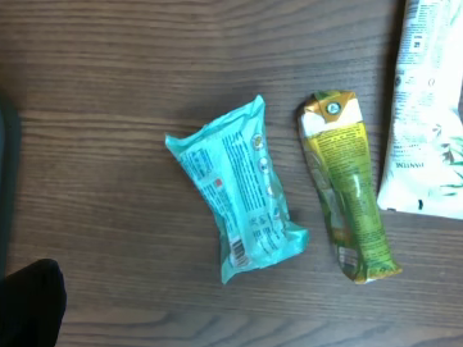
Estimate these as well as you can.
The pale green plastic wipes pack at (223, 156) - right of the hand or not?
no
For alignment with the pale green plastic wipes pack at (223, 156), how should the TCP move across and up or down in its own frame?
left 1.5 in, down 3.2 in
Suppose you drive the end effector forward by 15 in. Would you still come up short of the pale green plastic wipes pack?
no
